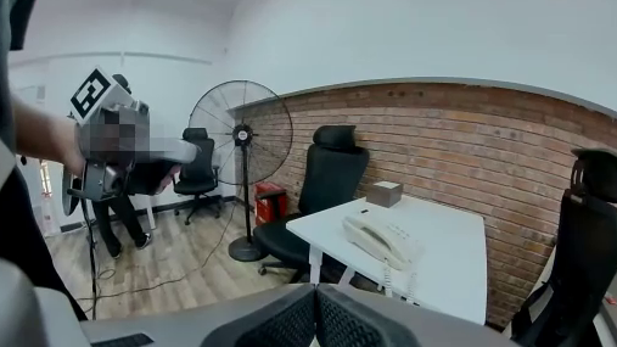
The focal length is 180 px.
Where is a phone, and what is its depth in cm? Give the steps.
Location: (380, 239)
Opposite edges: (343, 218), (411, 256)
Apparent size = √((411 - 343)² + (256 - 218)²) = 78 px
Physical size ≈ 20.8 cm
Depth = focal length · physical size / apparent size = 180 · 20.8 / 78 = 48.0 cm
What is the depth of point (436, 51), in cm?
71.1
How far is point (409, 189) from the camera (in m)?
1.08
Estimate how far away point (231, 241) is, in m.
1.78
